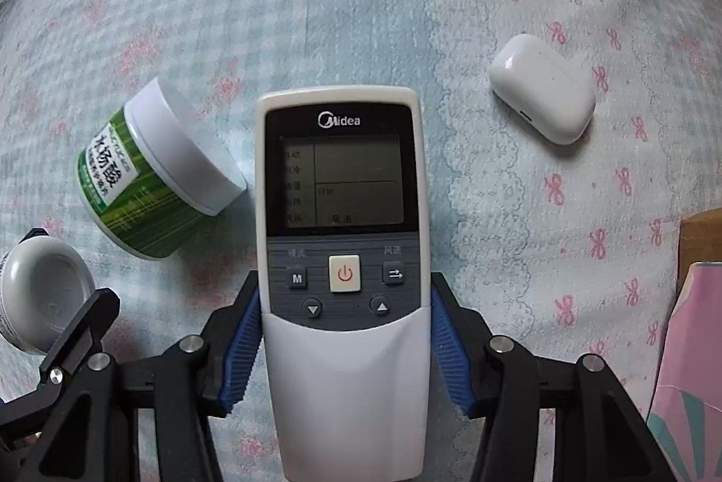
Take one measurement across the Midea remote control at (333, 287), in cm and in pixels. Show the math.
True size ~ 5.5 cm
Opposite edges: (259, 290), (429, 284)
Size in pixels = sqrt((429 - 259)**2 + (290 - 284)**2) = 170 px
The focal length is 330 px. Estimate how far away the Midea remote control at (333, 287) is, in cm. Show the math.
Depth = focal length * true size / size in pixels = 330 * 5.5 / 170 = 10.7 cm
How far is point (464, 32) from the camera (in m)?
0.15
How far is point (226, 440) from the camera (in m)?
0.14
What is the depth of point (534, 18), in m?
0.15
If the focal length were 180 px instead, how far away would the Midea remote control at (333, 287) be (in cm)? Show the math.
Depth = focal length * true size / size in pixels = 180 * 5.5 / 170 = 5.8 cm
